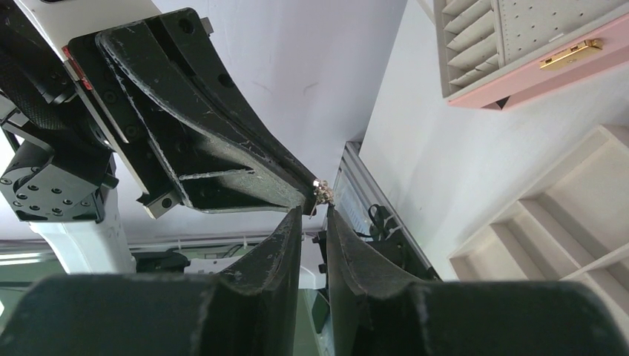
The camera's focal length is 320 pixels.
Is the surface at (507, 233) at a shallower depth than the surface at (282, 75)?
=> Yes.
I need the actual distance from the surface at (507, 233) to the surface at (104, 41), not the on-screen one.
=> Approximately 0.369 m.
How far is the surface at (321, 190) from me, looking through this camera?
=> Approximately 0.150 m.
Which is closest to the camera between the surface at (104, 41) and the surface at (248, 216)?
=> The surface at (104, 41).
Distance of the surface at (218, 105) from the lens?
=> Approximately 0.158 m.
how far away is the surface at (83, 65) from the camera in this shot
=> Approximately 0.140 m.
